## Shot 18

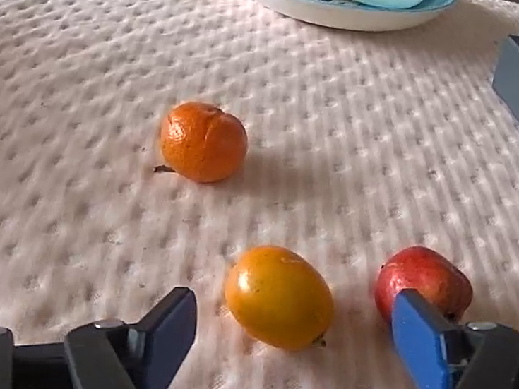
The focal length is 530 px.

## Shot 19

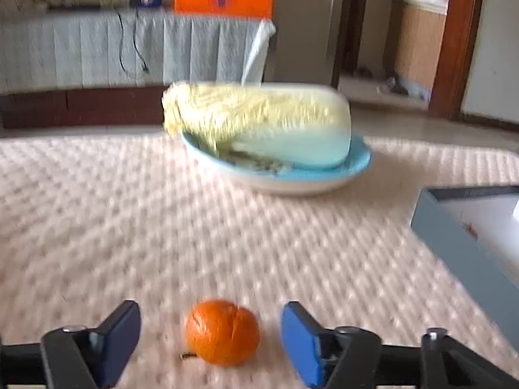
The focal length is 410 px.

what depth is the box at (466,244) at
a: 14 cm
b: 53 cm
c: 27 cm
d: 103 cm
c
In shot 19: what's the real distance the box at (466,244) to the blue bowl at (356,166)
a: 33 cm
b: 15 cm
b
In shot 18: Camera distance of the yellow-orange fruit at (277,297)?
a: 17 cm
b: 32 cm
a
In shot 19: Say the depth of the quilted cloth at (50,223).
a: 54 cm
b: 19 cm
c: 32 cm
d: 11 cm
c
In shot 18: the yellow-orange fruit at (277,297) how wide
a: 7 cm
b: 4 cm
b
